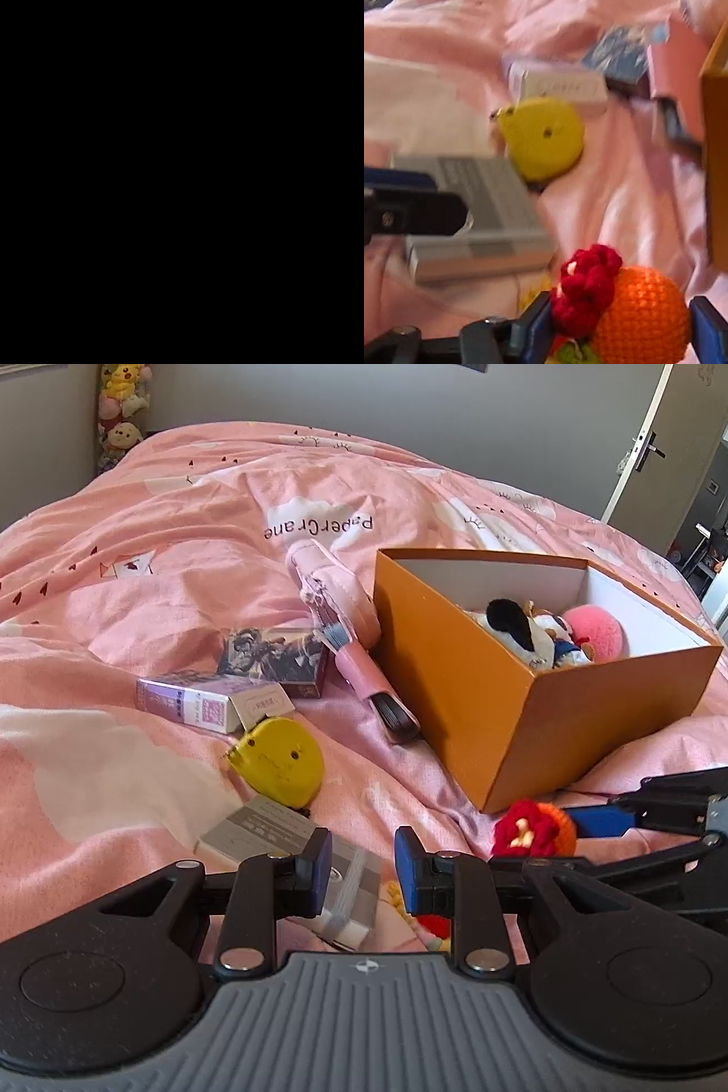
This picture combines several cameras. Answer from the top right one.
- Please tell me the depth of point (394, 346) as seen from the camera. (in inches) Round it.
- around 3 in
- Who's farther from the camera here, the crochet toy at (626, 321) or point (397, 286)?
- point (397, 286)
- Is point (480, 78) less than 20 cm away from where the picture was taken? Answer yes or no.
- no
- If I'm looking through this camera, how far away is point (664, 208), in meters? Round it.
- around 0.25 m
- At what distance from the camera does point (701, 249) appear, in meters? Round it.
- around 0.23 m
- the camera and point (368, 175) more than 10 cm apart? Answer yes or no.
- yes
